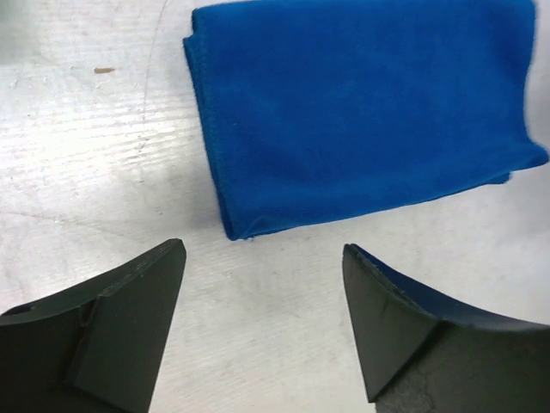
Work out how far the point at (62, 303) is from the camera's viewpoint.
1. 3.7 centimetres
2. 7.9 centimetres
2. 7.9 centimetres
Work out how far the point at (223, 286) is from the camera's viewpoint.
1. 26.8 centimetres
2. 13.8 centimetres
1. 26.8 centimetres
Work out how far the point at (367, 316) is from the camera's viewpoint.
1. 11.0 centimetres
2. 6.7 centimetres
1. 11.0 centimetres
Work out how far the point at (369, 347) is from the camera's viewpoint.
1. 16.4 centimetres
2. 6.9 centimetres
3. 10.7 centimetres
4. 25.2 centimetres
3. 10.7 centimetres
